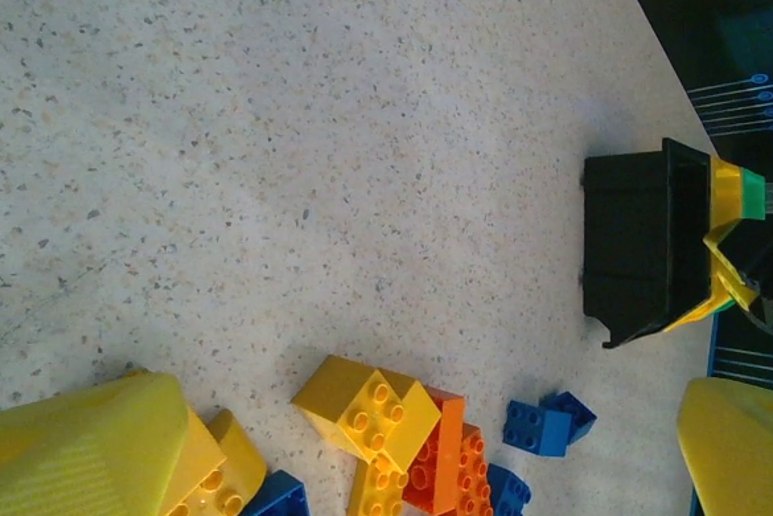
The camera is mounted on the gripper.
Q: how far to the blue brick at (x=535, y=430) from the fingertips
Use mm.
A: 310 mm
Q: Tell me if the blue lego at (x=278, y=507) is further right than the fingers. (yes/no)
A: no
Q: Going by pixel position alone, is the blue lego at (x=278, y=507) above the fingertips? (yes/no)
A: no
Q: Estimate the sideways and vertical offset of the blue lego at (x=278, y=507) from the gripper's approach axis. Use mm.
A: left: 68 mm, then down: 149 mm
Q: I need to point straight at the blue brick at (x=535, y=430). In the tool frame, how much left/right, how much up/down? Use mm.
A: right: 76 mm, then down: 233 mm
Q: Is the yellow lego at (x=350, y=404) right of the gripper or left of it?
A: left
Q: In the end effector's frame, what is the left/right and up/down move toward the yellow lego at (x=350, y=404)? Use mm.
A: left: 36 mm, then down: 112 mm
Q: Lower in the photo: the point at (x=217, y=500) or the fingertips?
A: the point at (x=217, y=500)
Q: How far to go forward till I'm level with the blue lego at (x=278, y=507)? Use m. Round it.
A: 0.08 m
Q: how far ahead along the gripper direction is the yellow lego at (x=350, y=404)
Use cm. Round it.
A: 10 cm
